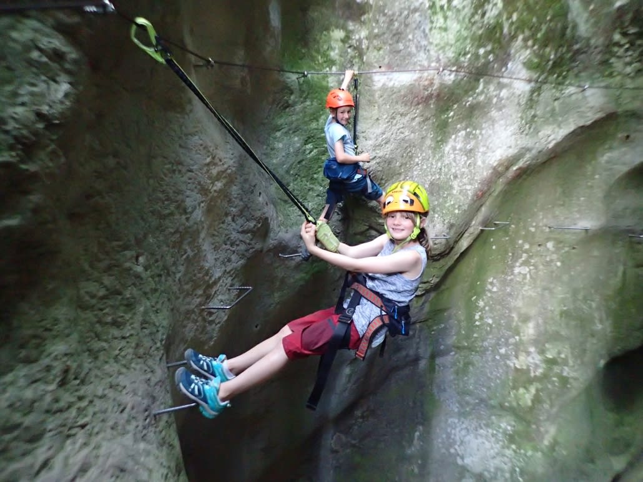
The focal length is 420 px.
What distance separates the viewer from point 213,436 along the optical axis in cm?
335

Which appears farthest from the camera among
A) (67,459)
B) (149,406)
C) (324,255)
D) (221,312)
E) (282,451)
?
(282,451)

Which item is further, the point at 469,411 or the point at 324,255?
the point at 469,411

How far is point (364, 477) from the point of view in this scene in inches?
165

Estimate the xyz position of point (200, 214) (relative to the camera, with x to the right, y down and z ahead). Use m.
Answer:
(-0.70, -0.15, 2.45)

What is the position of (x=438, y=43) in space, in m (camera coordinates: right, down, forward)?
(0.95, -1.61, 3.43)

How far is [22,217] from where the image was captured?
54.1 inches

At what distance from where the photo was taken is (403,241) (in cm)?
256

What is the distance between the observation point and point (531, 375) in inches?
136

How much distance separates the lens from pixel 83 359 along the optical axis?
5.49 feet

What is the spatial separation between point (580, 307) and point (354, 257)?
6.58 feet

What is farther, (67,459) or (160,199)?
(160,199)

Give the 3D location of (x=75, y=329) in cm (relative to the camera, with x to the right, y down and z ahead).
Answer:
(-96, 35, 165)

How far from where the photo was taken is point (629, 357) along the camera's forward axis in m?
3.37

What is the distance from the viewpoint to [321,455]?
4469 mm

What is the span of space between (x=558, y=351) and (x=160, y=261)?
309 centimetres

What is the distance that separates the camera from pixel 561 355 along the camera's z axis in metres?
3.37

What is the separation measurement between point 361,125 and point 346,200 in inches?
26.1

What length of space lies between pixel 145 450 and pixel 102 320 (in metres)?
0.59

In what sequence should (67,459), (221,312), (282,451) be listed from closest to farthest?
(67,459), (221,312), (282,451)

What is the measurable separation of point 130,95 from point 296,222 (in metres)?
1.74

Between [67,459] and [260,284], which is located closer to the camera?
[67,459]

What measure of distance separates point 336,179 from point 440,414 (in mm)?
2320
